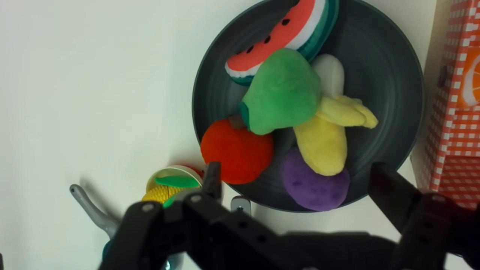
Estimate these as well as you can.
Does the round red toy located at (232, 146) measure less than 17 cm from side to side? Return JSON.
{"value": true}
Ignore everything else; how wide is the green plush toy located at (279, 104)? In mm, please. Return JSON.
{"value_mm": 78}
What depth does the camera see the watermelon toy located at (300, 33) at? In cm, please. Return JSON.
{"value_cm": 24.8}
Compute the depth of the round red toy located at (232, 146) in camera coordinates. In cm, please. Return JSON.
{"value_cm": 28.8}
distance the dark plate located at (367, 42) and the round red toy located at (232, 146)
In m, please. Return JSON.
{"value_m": 0.183}
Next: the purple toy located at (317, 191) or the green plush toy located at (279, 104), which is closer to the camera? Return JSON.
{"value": "green plush toy"}
